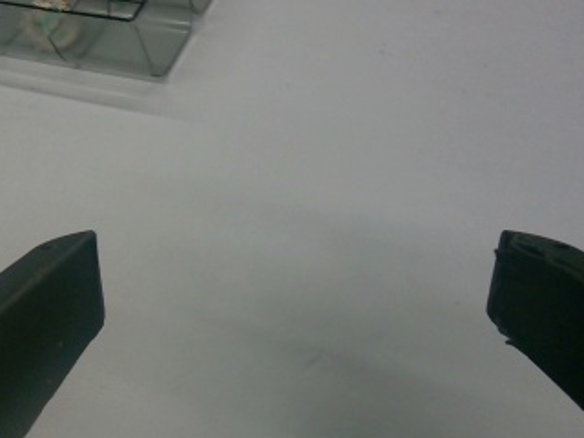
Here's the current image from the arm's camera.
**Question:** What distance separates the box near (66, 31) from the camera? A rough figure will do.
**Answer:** 8 inches.

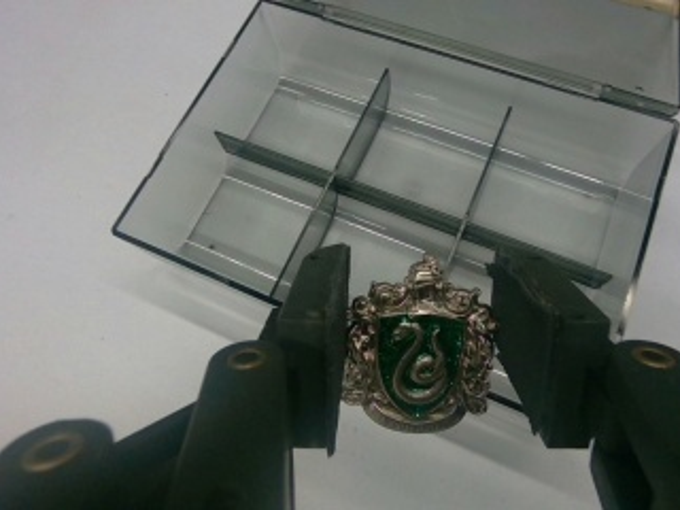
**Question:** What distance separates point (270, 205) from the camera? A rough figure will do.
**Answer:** 9 inches.

